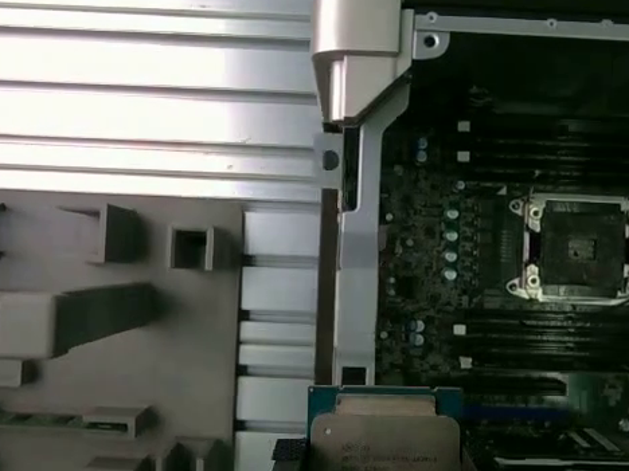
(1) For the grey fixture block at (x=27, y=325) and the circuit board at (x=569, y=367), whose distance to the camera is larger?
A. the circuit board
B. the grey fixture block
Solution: A.
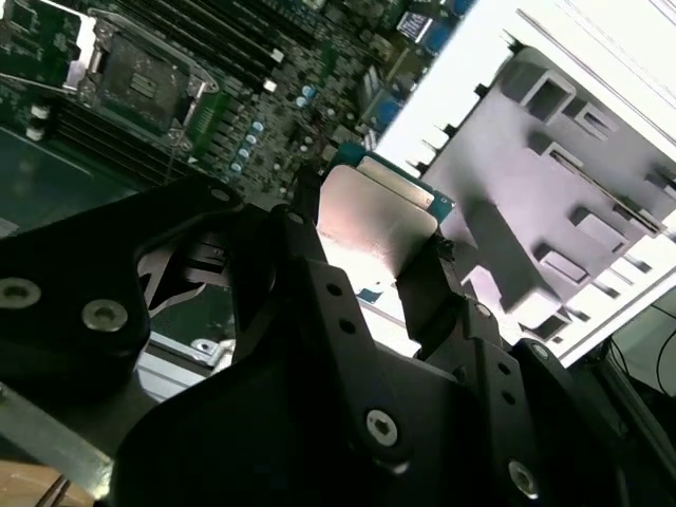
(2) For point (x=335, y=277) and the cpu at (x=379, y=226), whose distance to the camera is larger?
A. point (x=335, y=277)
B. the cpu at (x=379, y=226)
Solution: B.
